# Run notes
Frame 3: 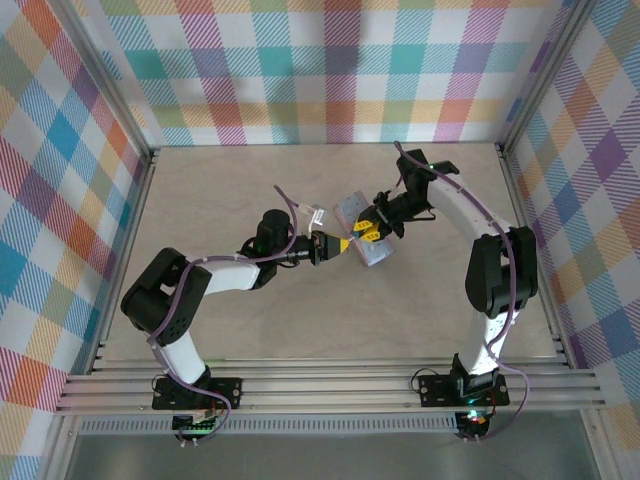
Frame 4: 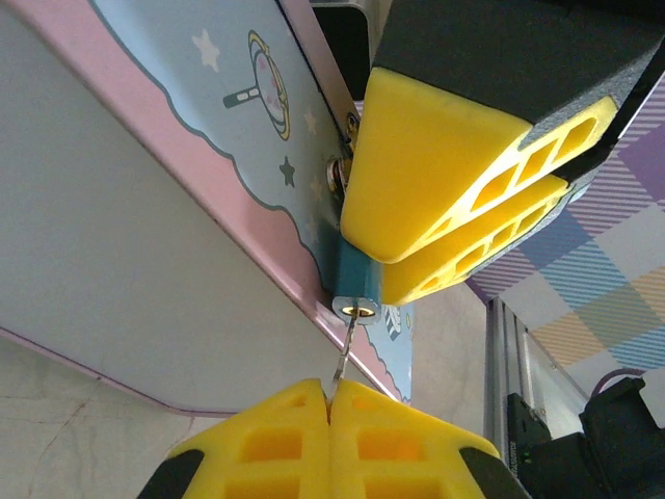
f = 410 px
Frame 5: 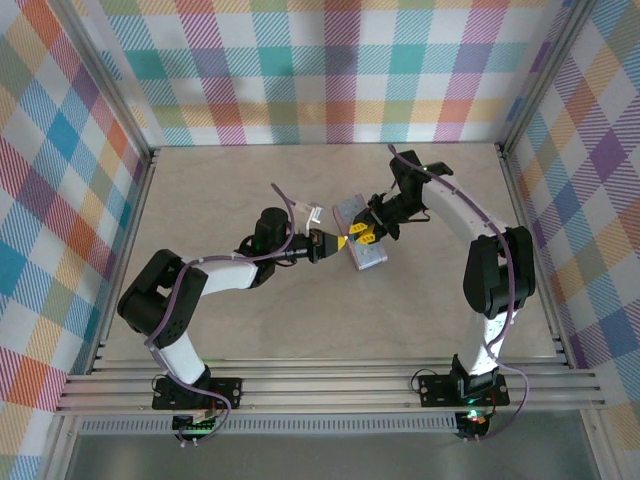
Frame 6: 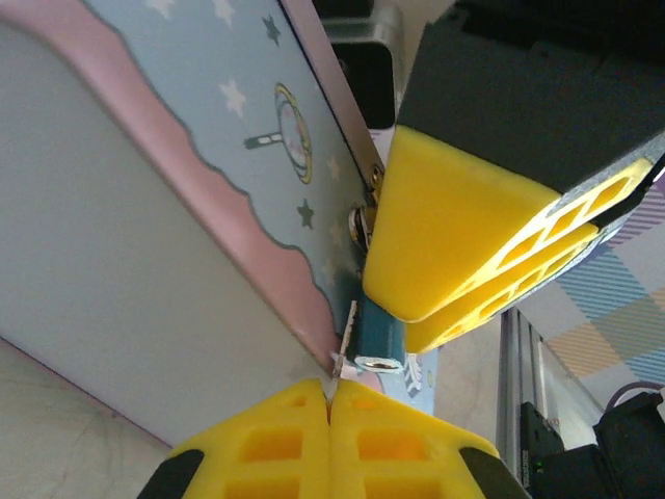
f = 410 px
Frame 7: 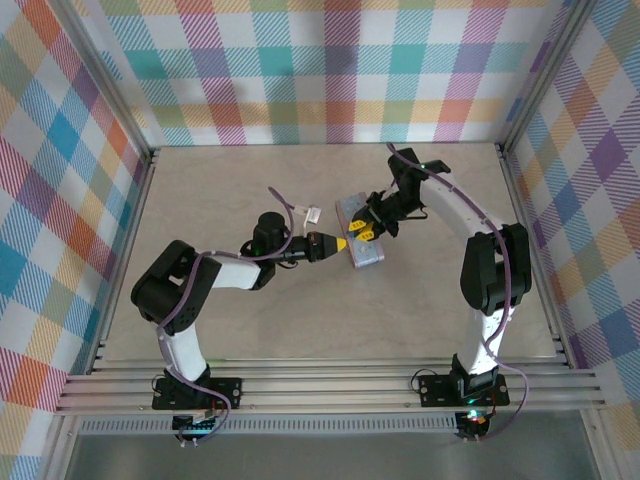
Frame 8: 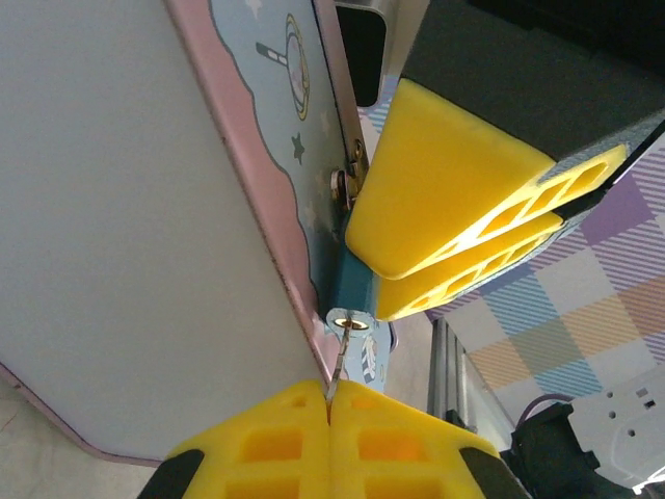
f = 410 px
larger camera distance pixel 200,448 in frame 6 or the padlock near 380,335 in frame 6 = the padlock near 380,335 in frame 6
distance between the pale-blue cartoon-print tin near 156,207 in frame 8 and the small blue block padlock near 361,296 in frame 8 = 46 millimeters
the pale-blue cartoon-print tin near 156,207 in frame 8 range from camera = 82 millimeters
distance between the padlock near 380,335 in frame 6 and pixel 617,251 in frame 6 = 640 millimeters
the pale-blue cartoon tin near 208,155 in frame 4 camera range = 72 millimeters
